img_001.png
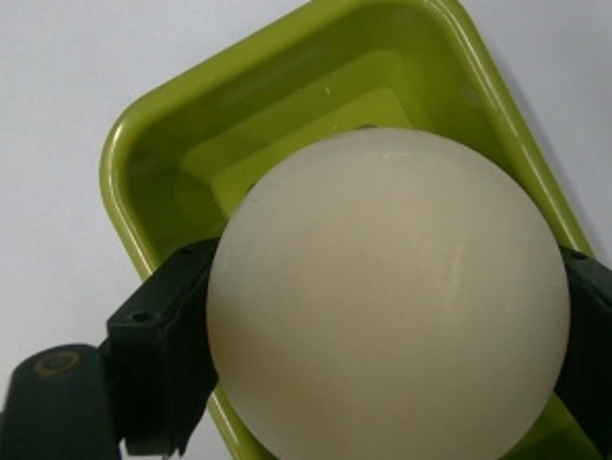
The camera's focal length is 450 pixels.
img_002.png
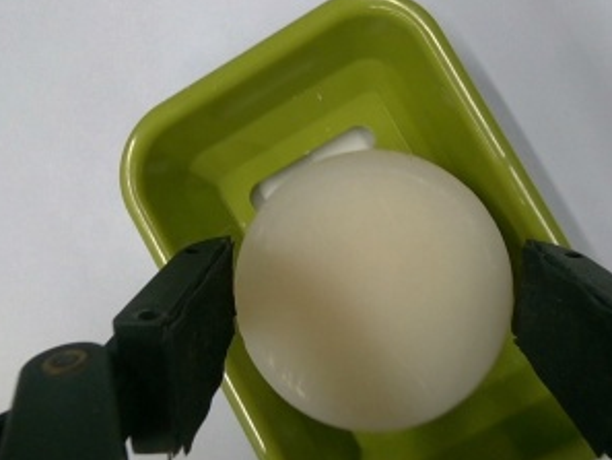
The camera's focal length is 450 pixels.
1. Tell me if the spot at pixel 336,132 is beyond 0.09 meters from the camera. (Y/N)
Y
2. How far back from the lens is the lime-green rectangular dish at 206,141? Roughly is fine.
Approximately 0.13 meters
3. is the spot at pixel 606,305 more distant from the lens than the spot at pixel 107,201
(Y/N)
N
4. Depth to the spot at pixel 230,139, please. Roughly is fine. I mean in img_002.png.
Approximately 0.13 meters
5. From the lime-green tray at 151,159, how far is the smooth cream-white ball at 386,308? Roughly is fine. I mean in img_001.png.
Approximately 0.07 meters
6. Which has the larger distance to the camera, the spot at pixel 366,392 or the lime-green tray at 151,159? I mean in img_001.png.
The lime-green tray at 151,159
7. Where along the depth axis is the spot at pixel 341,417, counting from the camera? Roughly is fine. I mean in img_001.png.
Approximately 0.07 meters
